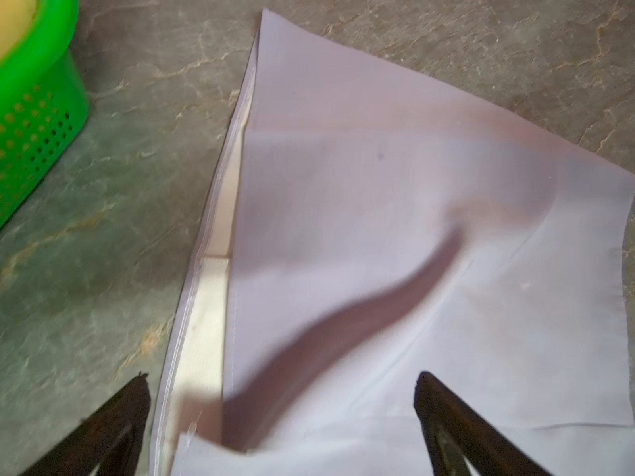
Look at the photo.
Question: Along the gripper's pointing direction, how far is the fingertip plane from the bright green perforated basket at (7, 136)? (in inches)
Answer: 4 in

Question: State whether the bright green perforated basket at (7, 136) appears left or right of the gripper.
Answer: left

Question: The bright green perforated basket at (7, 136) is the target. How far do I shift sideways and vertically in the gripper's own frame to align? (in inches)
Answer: left 6 in, then up 3 in

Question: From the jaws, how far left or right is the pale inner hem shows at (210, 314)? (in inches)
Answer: left 2 in

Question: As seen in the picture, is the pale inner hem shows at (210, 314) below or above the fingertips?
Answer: above

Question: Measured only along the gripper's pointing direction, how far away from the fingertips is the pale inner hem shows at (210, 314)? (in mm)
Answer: 100 mm

